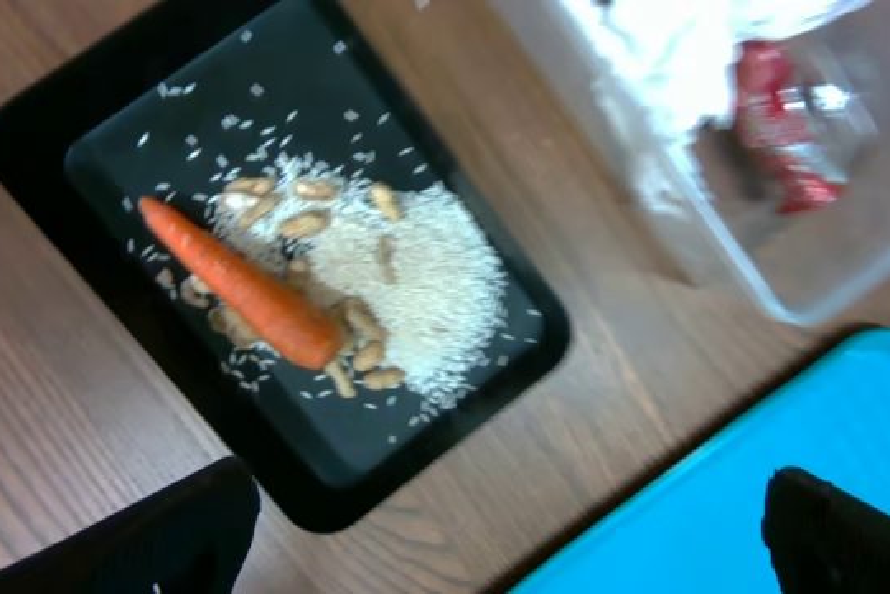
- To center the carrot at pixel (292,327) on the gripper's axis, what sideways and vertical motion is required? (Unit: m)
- left: 0.117 metres, down: 0.067 metres
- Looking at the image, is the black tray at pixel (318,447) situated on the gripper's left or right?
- left
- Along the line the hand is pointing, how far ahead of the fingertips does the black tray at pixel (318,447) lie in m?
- roughly 0.179 metres
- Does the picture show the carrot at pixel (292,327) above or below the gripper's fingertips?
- above
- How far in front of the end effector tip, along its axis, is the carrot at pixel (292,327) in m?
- roughly 0.178 metres
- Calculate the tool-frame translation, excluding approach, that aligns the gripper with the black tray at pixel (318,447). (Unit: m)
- left: 0.118 metres, down: 0.151 metres
